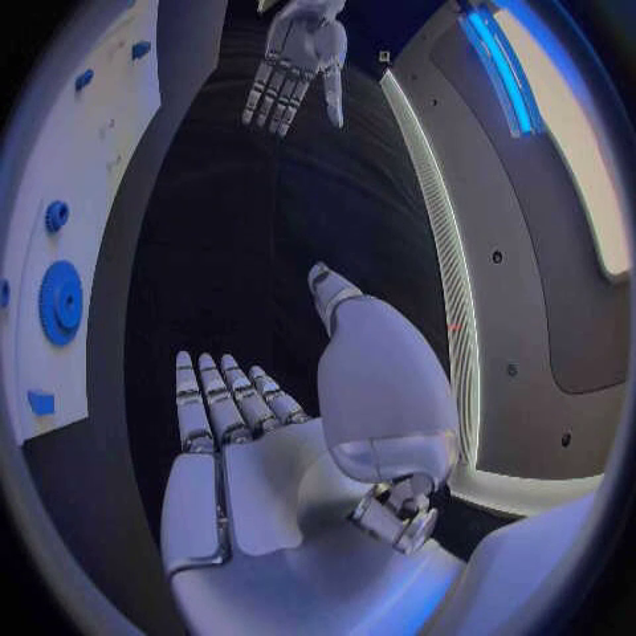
### Distance from point 290,241 to point 420,321? Give it in inches. Format: JSON
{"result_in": 30.5}

### Distance from point 411,243 to point 208,175? Give it in inches. Format: JSON
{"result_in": 42.9}

### Distance from point 216,263 to point 243,265? Give it in inches. Format: JSON
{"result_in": 3.5}

### What margin of depth does point 420,321 have over point 208,175? Give it in inches. Format: JSON
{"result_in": 15.1}

### Please tell me the depth of point 282,316 as seen from the camera. Give it in inches. Format: JSON
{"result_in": 23.6}

### How far does point 290,241 lie from the point of view of this shot? Give it in inches. Format: JSON
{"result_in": 25.5}

### Which of point 216,263 and point 411,243 is the camera farther from? Format: JSON
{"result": "point 411,243"}

### How far away does point 243,265 sit from the point where this was shot? Give it in inches. Format: JSON
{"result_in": 22.0}

